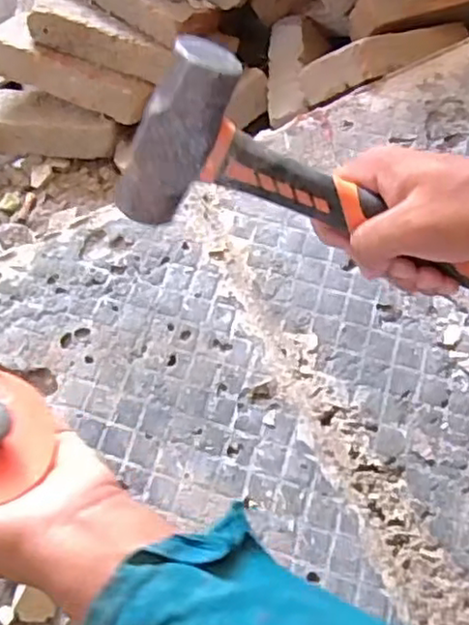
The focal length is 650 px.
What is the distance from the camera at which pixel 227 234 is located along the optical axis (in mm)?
562

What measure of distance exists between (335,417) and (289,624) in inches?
8.33

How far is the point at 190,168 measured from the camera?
13.38 inches

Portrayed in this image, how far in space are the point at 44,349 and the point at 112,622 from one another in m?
0.258

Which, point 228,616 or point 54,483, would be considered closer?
point 228,616

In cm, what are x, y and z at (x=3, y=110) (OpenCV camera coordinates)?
(-27.8, -24.4, 75.8)

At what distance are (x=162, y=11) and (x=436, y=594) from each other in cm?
58.4

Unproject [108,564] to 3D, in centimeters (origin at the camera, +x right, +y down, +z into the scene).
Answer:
(-6.0, 11.6, 33.8)

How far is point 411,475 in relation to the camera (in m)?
0.497

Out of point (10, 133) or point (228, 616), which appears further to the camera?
point (10, 133)

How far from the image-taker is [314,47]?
70.2 centimetres

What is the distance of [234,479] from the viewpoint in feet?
1.647

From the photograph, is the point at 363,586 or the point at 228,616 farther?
the point at 363,586

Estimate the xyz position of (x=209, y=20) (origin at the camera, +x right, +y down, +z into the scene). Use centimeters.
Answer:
(-2.9, -32.8, 68.9)

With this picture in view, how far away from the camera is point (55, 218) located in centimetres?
71.5

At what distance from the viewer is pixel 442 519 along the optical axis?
489 millimetres

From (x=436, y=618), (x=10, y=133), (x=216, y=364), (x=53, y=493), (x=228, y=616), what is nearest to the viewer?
(x=228, y=616)

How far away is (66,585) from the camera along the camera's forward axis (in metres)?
0.337

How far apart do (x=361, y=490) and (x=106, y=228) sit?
0.293 metres

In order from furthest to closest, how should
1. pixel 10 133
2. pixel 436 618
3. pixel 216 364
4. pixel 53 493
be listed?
pixel 10 133 > pixel 216 364 > pixel 436 618 > pixel 53 493

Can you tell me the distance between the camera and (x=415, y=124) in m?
0.588

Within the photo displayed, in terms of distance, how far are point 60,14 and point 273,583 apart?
2.012ft

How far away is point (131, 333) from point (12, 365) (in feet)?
0.318
